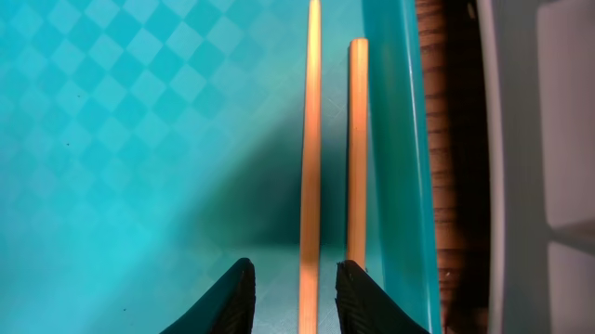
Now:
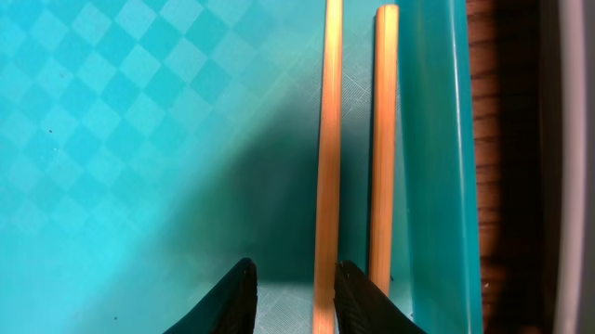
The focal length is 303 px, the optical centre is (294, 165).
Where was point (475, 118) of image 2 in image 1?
[431, 133]
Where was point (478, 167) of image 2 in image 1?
[436, 173]
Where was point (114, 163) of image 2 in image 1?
[125, 172]
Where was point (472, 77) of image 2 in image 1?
[428, 98]
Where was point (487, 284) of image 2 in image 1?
[448, 273]
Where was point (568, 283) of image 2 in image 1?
[496, 263]
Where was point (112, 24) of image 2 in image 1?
[124, 52]
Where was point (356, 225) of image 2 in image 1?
[335, 224]
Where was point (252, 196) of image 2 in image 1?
[246, 199]
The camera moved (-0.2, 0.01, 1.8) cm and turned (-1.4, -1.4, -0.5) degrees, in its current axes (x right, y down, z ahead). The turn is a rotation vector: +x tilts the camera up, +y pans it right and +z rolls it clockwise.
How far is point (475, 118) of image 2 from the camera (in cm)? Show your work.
Same point in image 1: (431, 133)
Lens distortion: small
Without the rotation = (431, 133) rotated by (1.4, 1.4, 0.5) degrees = (441, 126)
Parallax in x = 441 - 475 = -34 px
Pixels from centre = 441 - 294 = 147 px
Depth = (focal length * move right - pixels from centre * move ahead) / parallax = (303 * (-0.2) - 147 * 1.8) / (-34) = (-60.6 - 264.6) / (-34) = -325.2 / (-34) = 9.6 cm
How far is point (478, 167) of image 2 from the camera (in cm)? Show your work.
Same point in image 1: (436, 173)
Lens distortion: small
Without the rotation = (436, 173) rotated by (1.4, 1.4, 0.5) degrees = (445, 167)
Parallax in x = 445 - 478 = -33 px
Pixels from centre = 445 - 294 = 151 px
Depth = (focal length * move right - pixels from centre * move ahead) / parallax = (303 * (-0.2) - 151 * 1.8) / (-33) = (-60.6 - 271.8) / (-33) = -332.4 / (-33) = 10.1 cm
